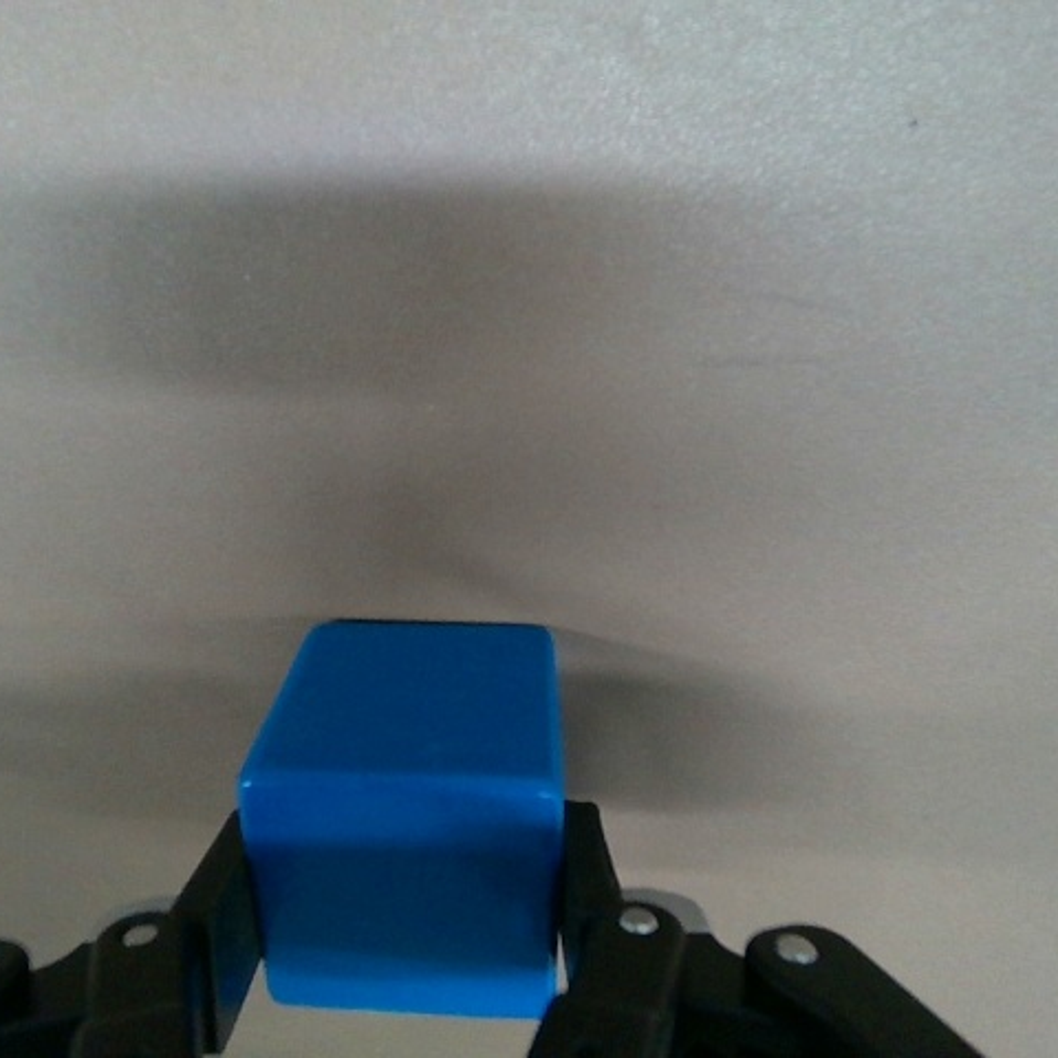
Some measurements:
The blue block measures 1.9 inches across.
